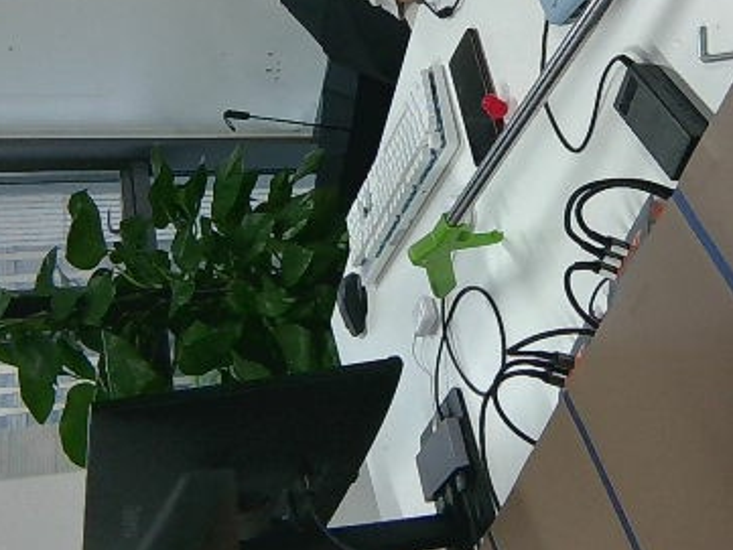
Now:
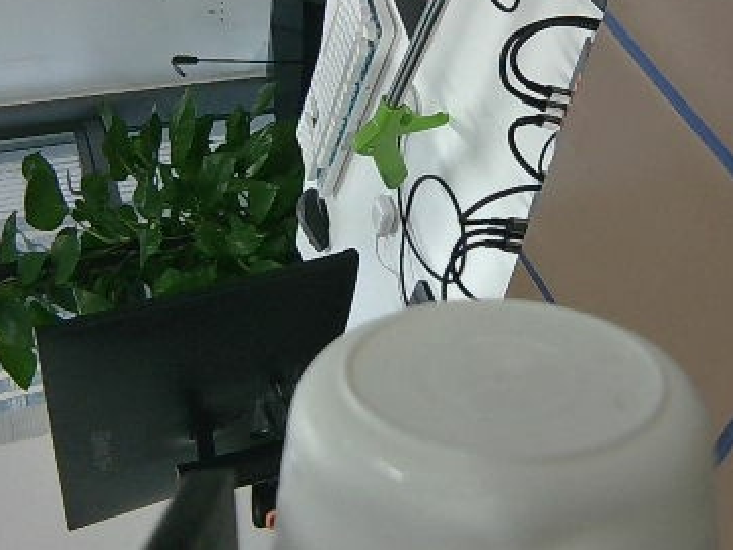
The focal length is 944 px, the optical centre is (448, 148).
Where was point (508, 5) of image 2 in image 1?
[575, 146]
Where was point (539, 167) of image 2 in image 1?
[589, 309]
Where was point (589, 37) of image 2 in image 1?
[654, 199]
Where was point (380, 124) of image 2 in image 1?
[438, 239]
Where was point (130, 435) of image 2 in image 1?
[159, 510]
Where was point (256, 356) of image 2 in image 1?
[291, 449]
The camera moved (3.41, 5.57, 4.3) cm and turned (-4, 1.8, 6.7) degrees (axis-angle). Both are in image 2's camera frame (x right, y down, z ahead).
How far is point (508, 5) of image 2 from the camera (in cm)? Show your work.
In image 1: (575, 146)
Lens distortion: small
With the camera's turn undone = (575, 146) rotated by (4, -1.8, -6.7) degrees = (540, 67)
Parallax in y = 67 - 5 = 62 px
Pixels from centre = 67 - 148 = -81 px
Depth = (focal length · move down - pixels from centre · move ahead) / parallax = (944 · 5.57 - (-81) · 4.3) / 62 = (5258.08 - (-348.3)) / 62 = 5606.38 / 62 = 90.4 cm
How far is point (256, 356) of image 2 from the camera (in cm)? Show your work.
In image 1: (291, 449)
Lens distortion: small
With the camera's turn undone = (291, 449) rotated by (4, -1.8, -6.7) degrees = (296, 397)
Parallax in y = 397 - 356 = 41 px
Pixels from centre = 397 - 148 = 249 px
Depth = (focal length · move down - pixels from centre · move ahead) / parallax = (944 · 5.57 - 249 · 4.3) / 41 = (5258.08 - 1070.7) / 41 = 4187.38 / 41 = 102.1 cm
